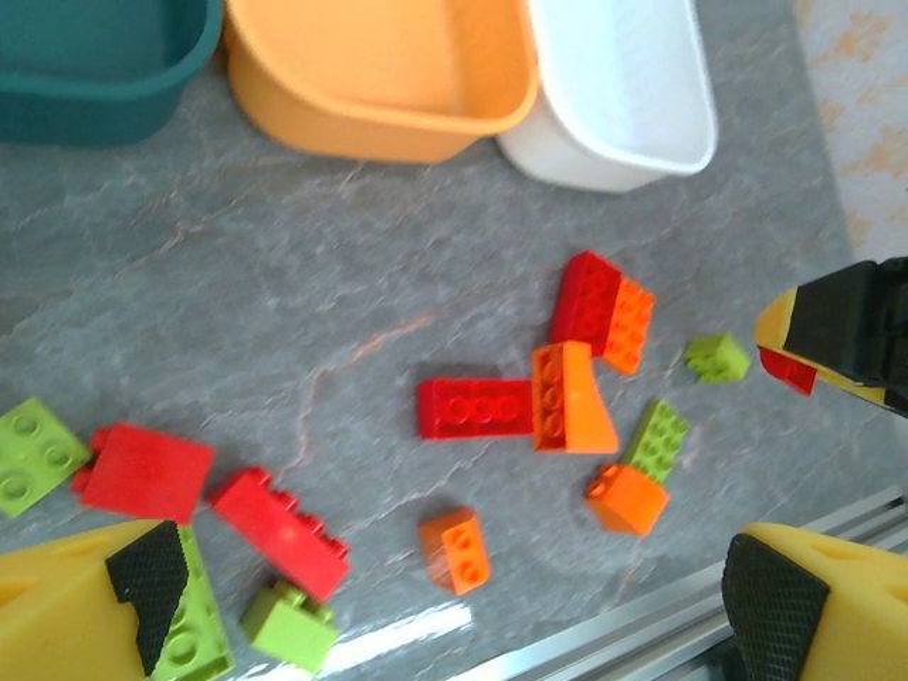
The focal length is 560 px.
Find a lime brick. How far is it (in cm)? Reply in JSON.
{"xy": [717, 358], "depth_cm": 40.0}
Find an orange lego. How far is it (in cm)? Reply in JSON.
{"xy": [572, 419], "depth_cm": 31.9}
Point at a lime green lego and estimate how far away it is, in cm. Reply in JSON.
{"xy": [39, 450], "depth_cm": 20.5}
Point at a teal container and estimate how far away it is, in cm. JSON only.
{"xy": [95, 71], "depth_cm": 25.2}
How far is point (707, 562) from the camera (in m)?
0.397
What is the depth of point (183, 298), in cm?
25.7
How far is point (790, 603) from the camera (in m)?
0.077
